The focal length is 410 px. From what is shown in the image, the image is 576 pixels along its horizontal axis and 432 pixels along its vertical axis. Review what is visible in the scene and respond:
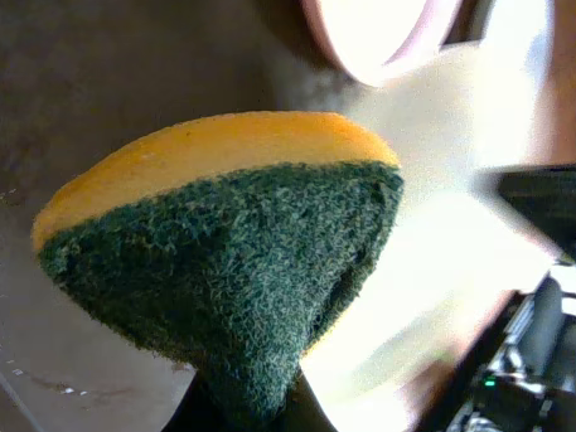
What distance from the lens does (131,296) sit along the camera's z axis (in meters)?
0.067

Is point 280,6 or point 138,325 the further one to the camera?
point 280,6

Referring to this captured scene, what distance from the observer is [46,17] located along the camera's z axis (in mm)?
159

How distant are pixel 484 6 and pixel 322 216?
423mm

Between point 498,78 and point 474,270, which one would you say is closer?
point 498,78

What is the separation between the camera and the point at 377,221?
0.252 feet

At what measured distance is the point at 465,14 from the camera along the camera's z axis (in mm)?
395

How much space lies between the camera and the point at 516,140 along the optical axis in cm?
55.4

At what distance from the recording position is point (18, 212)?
16.5 cm

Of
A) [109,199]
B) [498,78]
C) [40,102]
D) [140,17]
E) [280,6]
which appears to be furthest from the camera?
[498,78]

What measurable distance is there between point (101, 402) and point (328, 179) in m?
0.208

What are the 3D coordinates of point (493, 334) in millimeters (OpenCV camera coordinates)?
(307, 178, 641)

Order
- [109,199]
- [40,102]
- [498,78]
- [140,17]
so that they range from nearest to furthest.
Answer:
[109,199] < [40,102] < [140,17] < [498,78]

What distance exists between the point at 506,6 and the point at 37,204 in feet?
1.499

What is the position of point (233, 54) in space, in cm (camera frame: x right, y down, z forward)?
(-3.1, -9.0, 22.6)

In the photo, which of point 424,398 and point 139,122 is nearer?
point 139,122

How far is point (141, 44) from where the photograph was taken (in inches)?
7.44

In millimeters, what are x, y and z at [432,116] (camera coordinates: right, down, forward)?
(132, -92, 389)

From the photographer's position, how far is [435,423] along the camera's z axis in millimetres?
545

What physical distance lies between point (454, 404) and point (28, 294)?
0.552m

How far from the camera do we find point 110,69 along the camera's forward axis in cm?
18.1

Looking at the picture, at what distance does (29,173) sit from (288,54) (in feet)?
0.534
